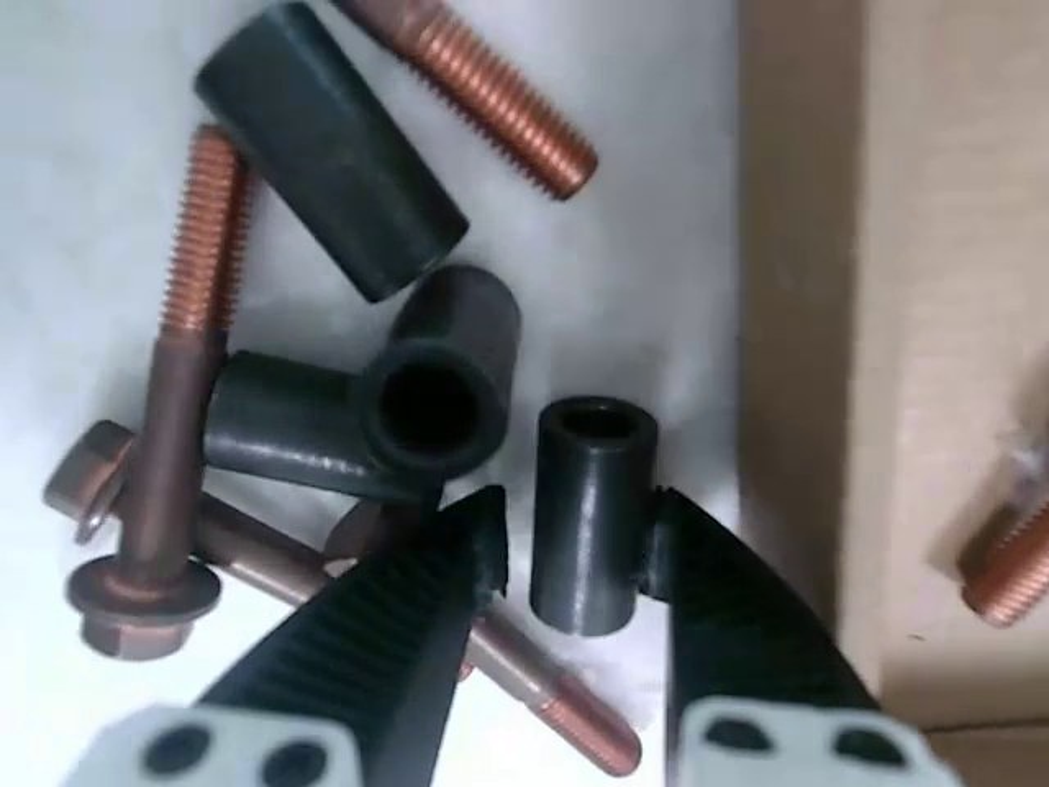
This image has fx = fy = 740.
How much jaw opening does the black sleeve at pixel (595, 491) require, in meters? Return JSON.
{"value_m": 0.017}
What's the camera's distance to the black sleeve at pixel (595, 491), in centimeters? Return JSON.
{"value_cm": 10.6}
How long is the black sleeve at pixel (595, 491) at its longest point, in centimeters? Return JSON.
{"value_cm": 3.6}
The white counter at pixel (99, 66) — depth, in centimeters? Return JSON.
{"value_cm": 9.5}
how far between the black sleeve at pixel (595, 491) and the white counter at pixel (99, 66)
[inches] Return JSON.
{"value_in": 3.4}
